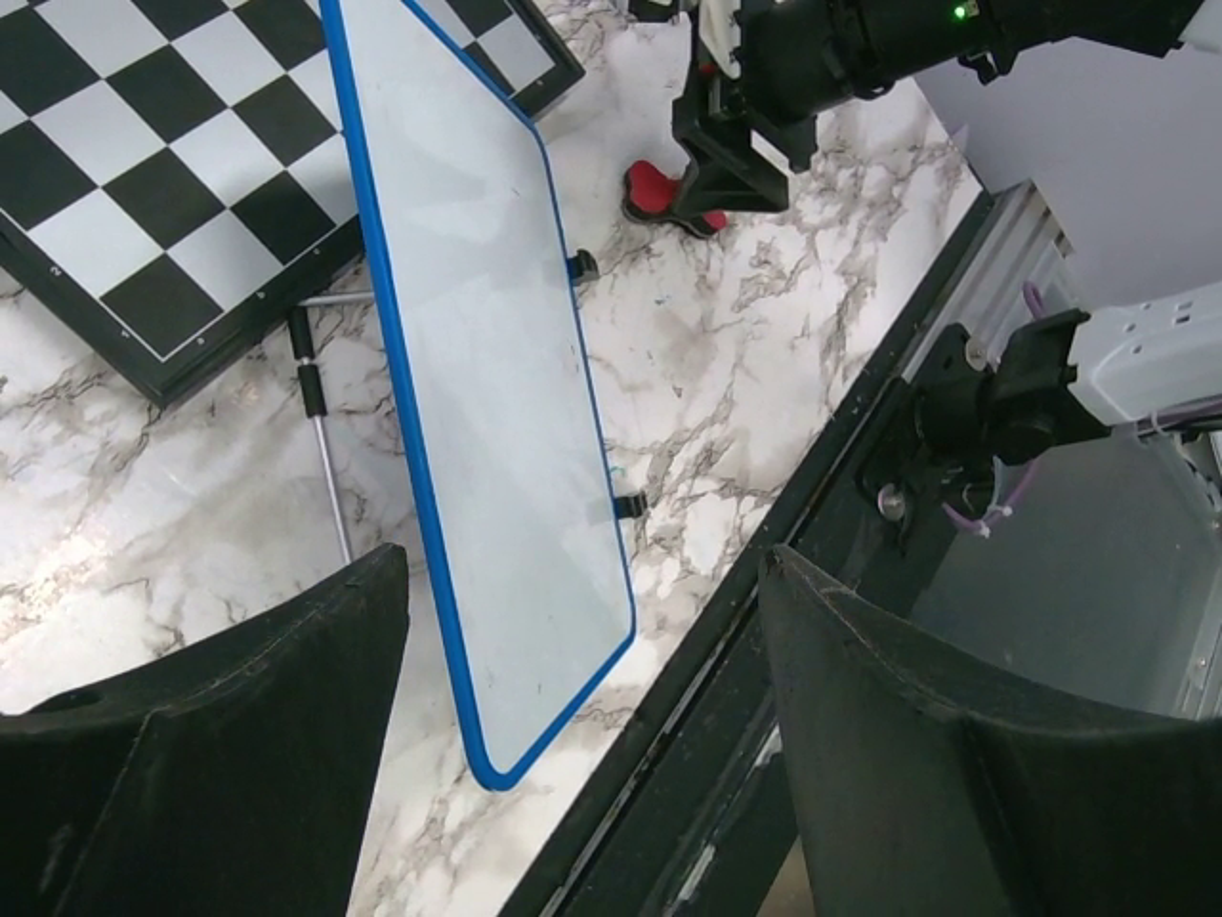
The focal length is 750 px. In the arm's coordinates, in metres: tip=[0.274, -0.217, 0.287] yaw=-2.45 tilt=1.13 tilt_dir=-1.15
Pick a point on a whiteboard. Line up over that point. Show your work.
Whiteboard: at (461, 220)
Spot straight below the gripper: (434, 577)
Error right in the image ≈ 0.015 m
Error up in the image ≈ 0.145 m
Image right, in the arm's axes = (cos(yaw), sin(yaw)) = (cos(-2.45), sin(-2.45)) = (-0.770, -0.638)
Image up, in the arm's axes = (-sin(yaw), cos(yaw)) = (0.638, -0.770)
Move = error right × image right + error up × image up = 0.015 × (-0.770, -0.638) + 0.145 × (0.638, -0.770) = (0.081, -0.121) m
Target = tip + move = (0.274, -0.217) + (0.081, -0.121) = (0.355, -0.338) m
Length of the move = √(0.081² + (-0.121)²) = 0.146 m
Already lined up (within 0.02 m)? 0.146 ≥ 0.02, so no
